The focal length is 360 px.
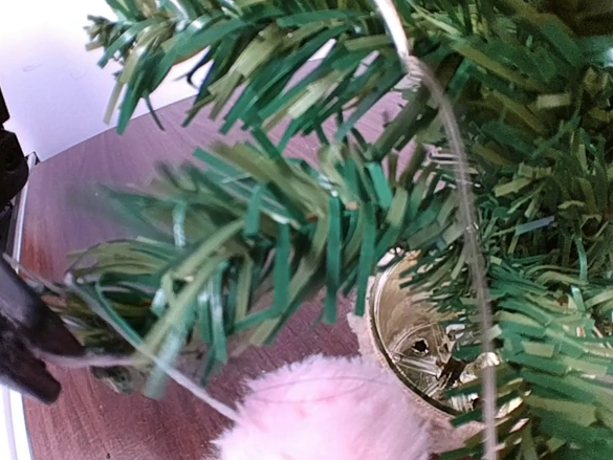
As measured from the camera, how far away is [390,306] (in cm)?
15.5

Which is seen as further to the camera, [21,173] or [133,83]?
[21,173]

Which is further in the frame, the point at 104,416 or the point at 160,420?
the point at 104,416

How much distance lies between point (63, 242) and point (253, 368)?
238 mm

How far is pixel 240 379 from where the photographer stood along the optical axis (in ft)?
0.604

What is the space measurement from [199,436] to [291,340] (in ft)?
0.254

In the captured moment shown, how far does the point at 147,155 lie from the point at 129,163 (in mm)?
25

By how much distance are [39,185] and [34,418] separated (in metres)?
0.347

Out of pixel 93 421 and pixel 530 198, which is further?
pixel 93 421

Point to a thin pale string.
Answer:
[194, 388]

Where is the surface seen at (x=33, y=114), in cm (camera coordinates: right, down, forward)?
(-44.1, -18.8, 43.5)

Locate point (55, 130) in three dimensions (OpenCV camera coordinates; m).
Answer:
(-0.413, -0.165, 0.468)

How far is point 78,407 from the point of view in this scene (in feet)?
0.551

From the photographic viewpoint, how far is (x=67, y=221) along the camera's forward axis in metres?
0.314

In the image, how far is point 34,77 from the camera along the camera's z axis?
0.411 m

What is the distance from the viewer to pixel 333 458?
4.8cm

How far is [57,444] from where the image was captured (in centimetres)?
14.8

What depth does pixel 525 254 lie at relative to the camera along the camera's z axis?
3.11 inches
